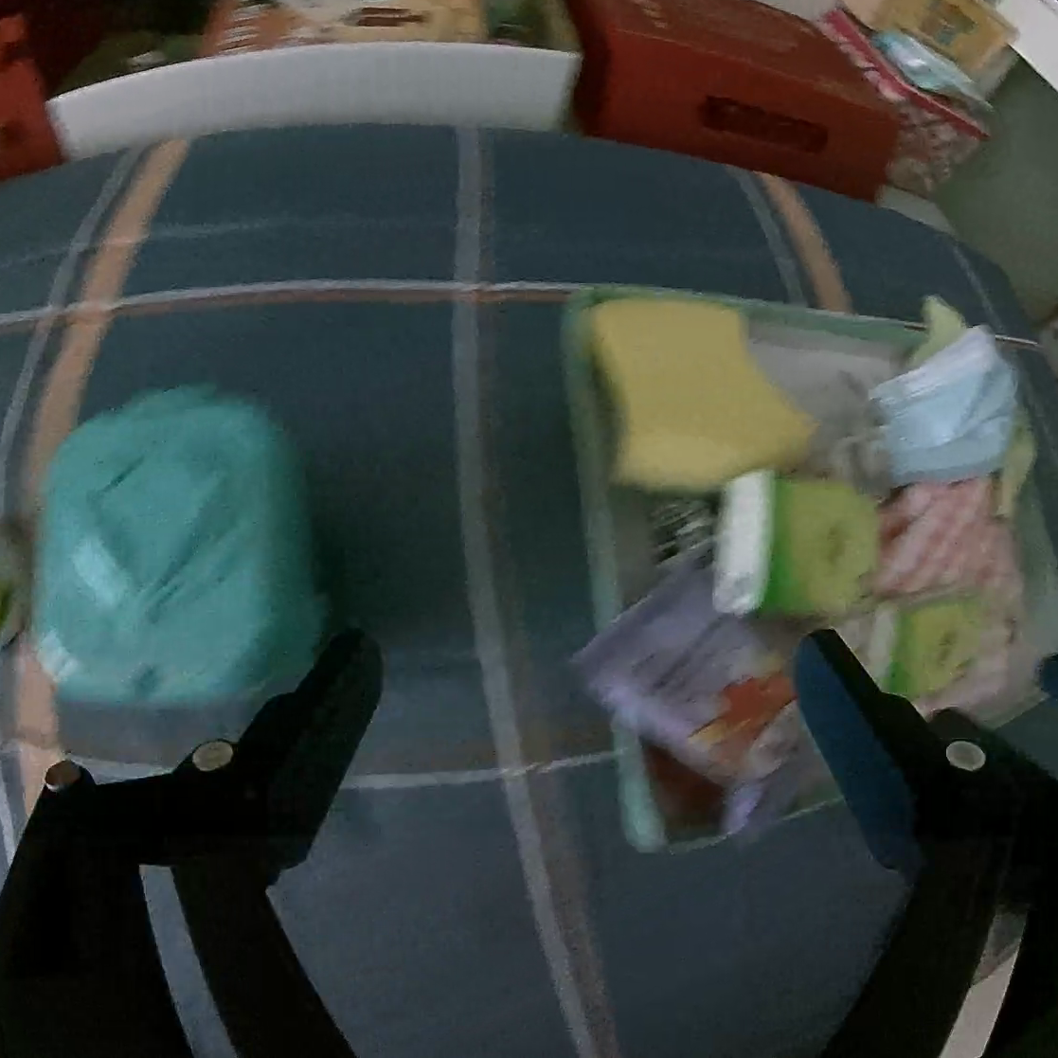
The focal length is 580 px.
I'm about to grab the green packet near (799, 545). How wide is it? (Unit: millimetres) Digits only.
46

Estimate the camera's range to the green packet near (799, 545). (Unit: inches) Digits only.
7.2

